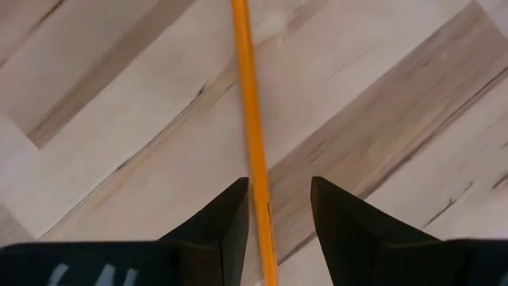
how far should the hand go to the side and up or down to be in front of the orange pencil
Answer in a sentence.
Relative to where the gripper currently aims, the orange pencil lies 0.6 inches left and 1.6 inches up.
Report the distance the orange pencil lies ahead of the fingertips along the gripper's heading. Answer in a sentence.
In the pointing direction, the distance still to close between the jaws and the orange pencil is 1.4 inches.
